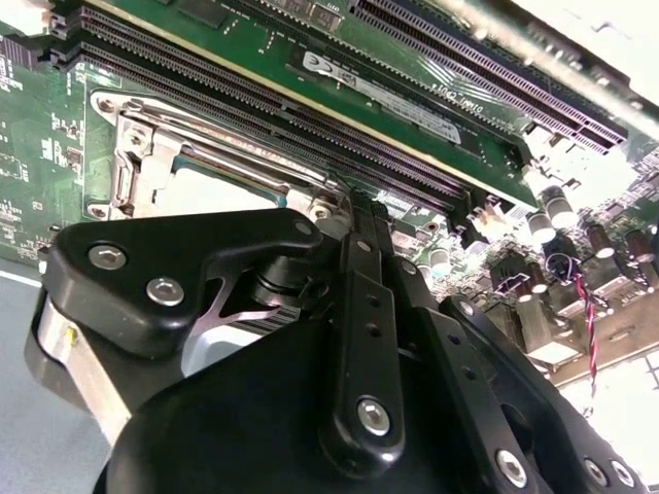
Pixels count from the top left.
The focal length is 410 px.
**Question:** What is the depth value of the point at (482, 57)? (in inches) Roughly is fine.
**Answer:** 4 in

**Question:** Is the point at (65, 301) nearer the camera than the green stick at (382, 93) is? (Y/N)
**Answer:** Y

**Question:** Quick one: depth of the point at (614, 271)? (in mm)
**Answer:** 156 mm

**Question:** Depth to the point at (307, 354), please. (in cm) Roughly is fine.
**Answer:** 8 cm

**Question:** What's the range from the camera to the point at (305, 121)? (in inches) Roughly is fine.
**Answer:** 5 in

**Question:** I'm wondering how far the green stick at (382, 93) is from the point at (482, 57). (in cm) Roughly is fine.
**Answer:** 3 cm

